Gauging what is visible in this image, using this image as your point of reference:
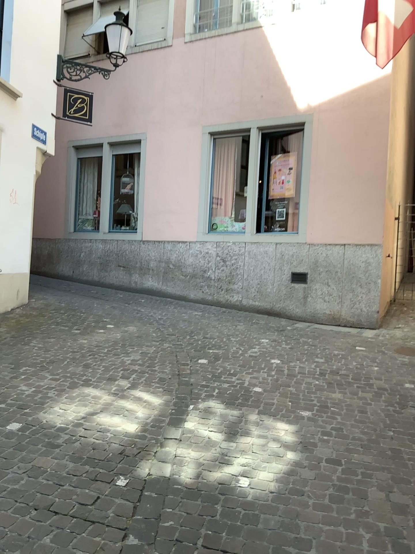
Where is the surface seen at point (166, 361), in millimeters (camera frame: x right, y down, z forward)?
(-419, 859, 4578)

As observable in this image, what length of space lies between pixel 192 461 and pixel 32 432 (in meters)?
1.06

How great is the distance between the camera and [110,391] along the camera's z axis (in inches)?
146

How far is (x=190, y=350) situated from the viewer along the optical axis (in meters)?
4.98

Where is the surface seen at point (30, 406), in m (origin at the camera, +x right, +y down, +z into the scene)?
(-1.29, 0.95, 3.32)

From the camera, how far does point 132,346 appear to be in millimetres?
4984

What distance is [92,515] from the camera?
7.04ft

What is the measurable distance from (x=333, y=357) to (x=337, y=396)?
3.79ft

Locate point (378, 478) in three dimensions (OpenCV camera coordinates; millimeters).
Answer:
(953, 1137, 2570)

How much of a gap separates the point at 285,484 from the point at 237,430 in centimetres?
69

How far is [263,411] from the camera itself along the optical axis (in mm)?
3486

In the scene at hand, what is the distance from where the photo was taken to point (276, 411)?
350 cm

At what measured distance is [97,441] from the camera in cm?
286

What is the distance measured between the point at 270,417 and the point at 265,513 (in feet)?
3.84

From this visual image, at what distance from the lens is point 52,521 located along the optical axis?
6.83 feet

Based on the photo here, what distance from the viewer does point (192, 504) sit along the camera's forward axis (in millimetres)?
2270
